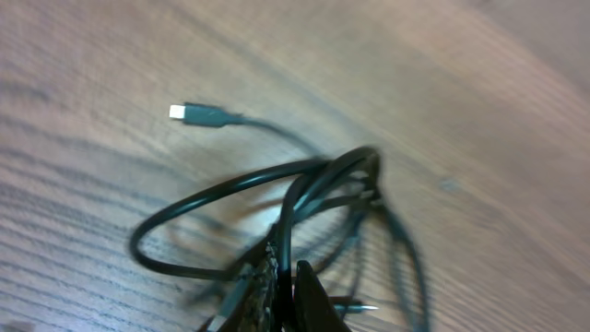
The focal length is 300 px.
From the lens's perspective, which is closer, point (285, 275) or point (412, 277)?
point (285, 275)

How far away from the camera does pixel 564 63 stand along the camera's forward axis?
10.73 inches

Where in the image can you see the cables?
(324, 165)

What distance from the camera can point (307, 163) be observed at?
7.84 inches

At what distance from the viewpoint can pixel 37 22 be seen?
0.559ft

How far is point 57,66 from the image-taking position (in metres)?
0.17

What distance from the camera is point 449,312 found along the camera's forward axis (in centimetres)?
21.2

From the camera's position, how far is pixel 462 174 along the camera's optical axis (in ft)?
0.76

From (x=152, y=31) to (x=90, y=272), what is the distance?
0.14m

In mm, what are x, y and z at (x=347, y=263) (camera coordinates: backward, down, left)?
(-198, 65, -36)

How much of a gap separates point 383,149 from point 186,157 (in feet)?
0.44

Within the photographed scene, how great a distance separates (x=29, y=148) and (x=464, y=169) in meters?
0.29

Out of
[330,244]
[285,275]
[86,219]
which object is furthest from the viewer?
[330,244]

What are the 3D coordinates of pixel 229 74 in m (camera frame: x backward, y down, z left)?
(-0.194, -0.058, 0.041)

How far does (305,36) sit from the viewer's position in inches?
8.35

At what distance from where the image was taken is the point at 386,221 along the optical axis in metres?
0.21

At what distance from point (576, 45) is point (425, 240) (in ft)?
0.73

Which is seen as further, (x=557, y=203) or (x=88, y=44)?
(x=557, y=203)
